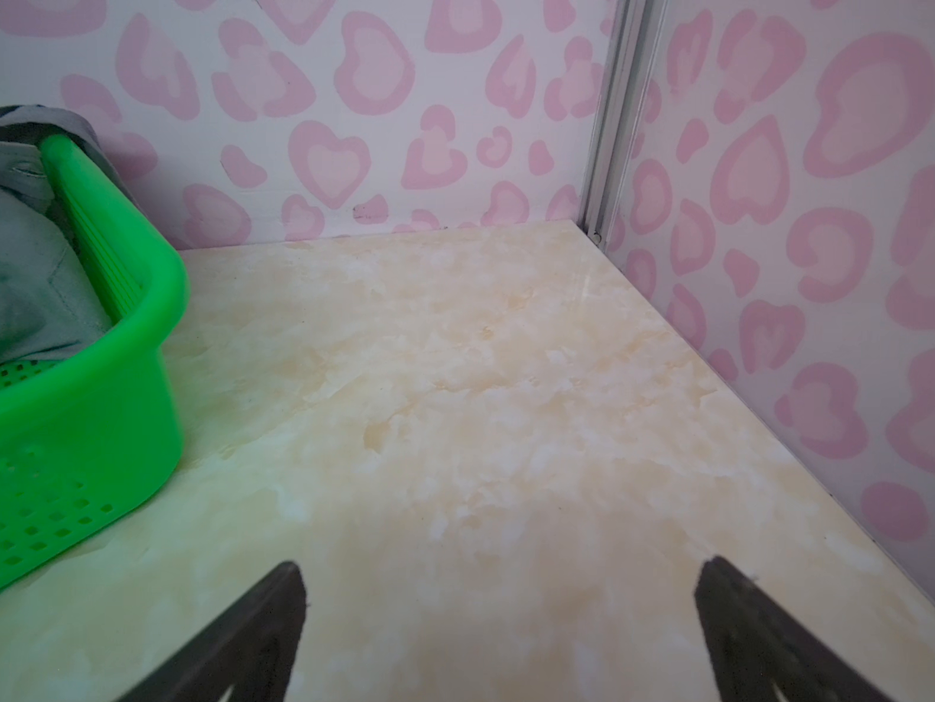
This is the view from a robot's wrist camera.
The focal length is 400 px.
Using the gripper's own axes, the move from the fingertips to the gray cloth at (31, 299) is 10.3 in left, 0.6 in up and 6.1 in forward.
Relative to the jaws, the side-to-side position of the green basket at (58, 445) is 6.3 in left.
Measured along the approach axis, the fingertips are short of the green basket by 2.2 in.
